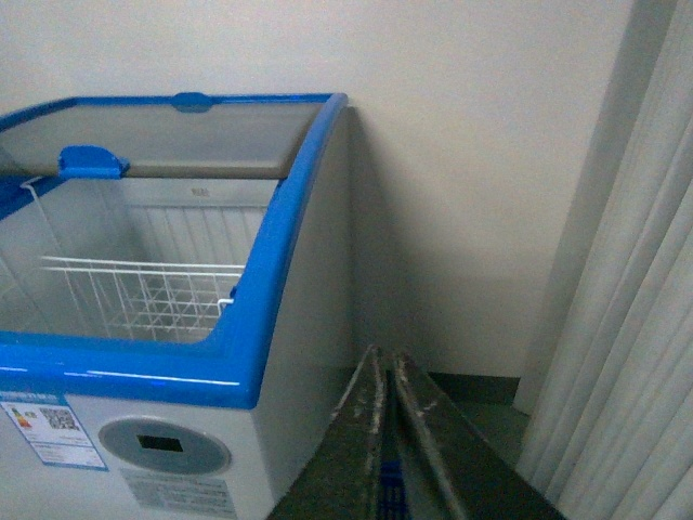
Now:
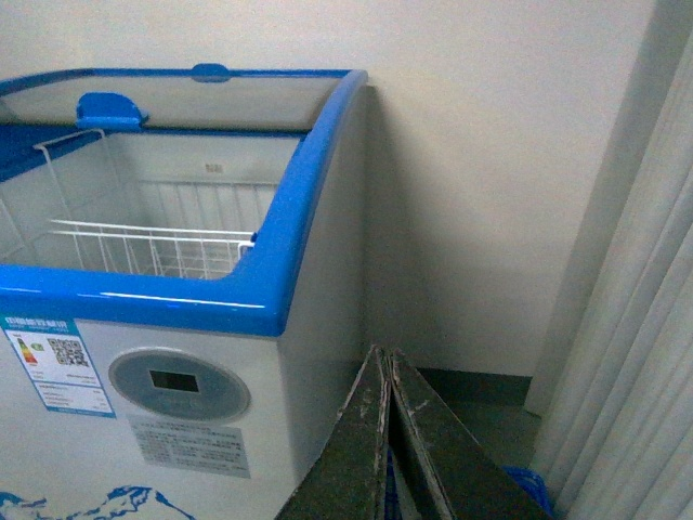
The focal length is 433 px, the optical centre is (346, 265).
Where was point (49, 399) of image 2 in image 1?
[44, 456]
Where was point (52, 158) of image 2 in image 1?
[39, 195]
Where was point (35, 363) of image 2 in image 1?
[29, 427]
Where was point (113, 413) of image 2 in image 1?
[105, 467]
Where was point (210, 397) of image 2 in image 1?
[194, 456]
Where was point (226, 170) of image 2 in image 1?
[212, 193]
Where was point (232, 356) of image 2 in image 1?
[212, 424]
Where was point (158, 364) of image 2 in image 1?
[145, 430]
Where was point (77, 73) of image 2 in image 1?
[60, 102]
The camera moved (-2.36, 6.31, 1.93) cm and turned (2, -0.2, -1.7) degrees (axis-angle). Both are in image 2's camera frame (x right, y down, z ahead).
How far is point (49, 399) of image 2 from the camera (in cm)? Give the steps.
In image 1: (44, 456)
Lens distortion: small
With the camera's turn undone = (44, 456) rotated by (-2, 0.2, 1.7) degrees = (36, 465)
Shift in y = 465 - 399 = 66 px
Pixels from centre = 465 - 265 = 200 px
Depth = (focal length * move down - pixels from centre * move ahead) / shift = (433 * 6.31 - 200 * 1.93) / 66 = (2732.23 - 386) / 66 = 2346.23 / 66 = 35.5 cm
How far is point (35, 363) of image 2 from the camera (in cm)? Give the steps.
In image 1: (29, 427)
Lens distortion: small
With the camera's turn undone = (29, 427) rotated by (-2, 0.2, 1.7) degrees = (22, 434)
Shift in y = 434 - 363 = 71 px
Pixels from centre = 434 - 265 = 169 px
Depth = (focal length * move down - pixels from centre * move ahead) / shift = (433 * 6.31 - 169 * 1.93) / 71 = (2732.23 - 326.17) / 71 = 2406.06 / 71 = 33.9 cm
